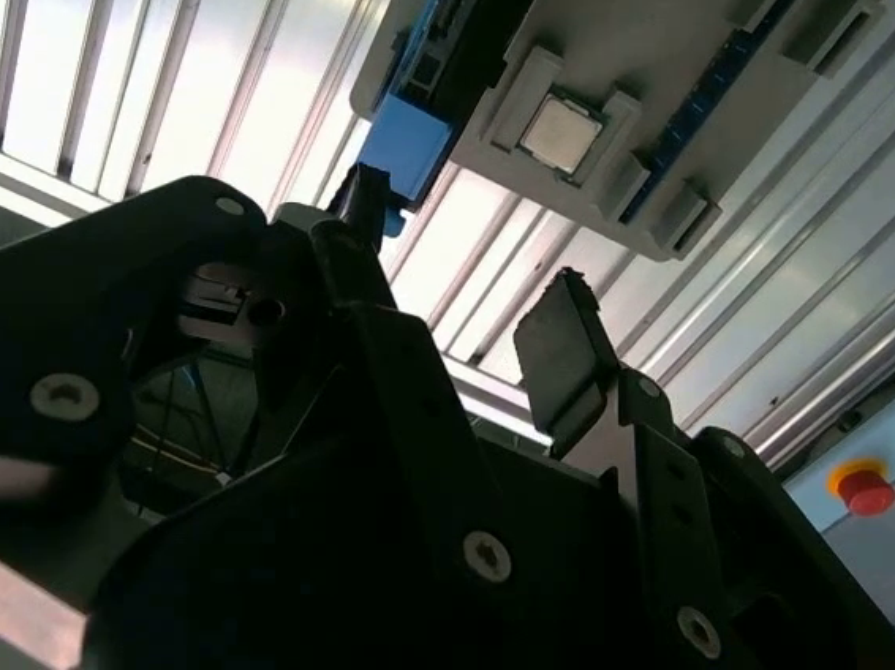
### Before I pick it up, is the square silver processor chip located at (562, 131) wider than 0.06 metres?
Nope

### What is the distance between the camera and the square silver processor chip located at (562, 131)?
Around 32.4 centimetres

